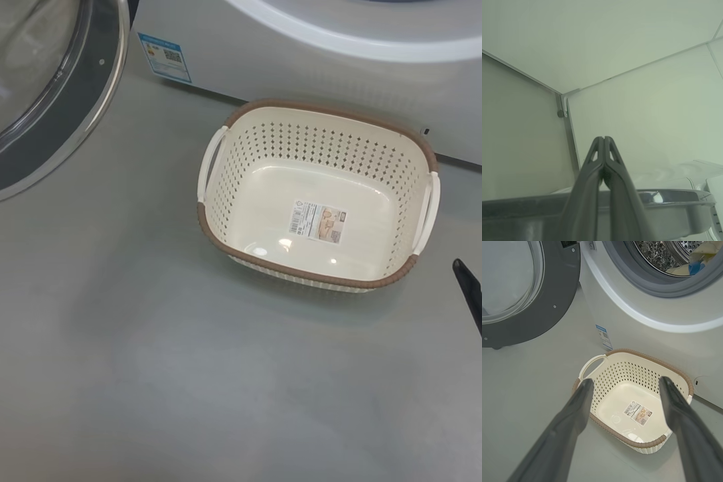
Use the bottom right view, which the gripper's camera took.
Q1. how much further back is the point at (670, 443) compared to the point at (710, 442)
[millimetres]
A1. Approximately 355 millimetres.

Q2. Can you tell how far the point at (644, 309) is from the camera (millimetres)?
A2. That's 423 millimetres.

Q3. Quick one: depth of the point at (554, 466) (millimetres)?
A3. Estimated at 58 millimetres.

